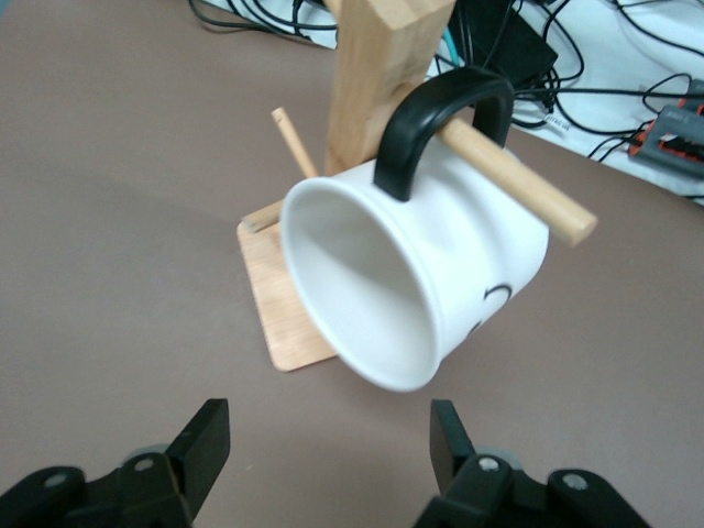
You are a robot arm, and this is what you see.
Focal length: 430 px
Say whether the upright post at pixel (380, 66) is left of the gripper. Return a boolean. false
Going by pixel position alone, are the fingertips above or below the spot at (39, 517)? above
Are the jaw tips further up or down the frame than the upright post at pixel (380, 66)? down
